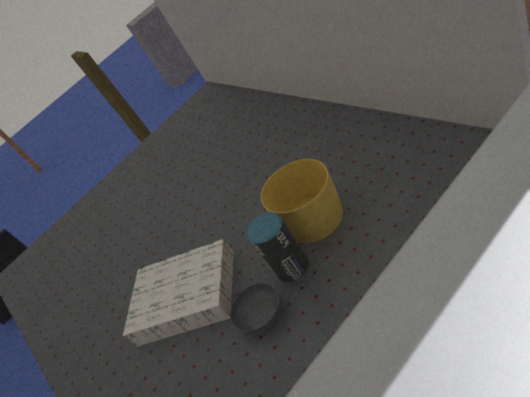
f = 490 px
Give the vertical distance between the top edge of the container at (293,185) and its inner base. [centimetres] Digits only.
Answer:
9.1
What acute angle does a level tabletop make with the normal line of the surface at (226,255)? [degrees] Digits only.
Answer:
0
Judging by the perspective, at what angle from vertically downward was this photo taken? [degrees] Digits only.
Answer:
53
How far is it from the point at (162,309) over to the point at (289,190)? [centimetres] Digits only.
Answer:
33.2
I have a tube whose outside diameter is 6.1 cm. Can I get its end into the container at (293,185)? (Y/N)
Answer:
Y
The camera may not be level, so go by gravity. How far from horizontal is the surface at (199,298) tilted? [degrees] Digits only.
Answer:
0
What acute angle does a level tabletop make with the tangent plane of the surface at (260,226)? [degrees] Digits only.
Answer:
0
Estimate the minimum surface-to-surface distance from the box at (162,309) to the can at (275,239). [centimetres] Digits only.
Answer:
9.3
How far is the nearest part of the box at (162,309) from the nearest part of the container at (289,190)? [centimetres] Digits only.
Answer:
11.4
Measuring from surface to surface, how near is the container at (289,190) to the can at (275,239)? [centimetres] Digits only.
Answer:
1.5
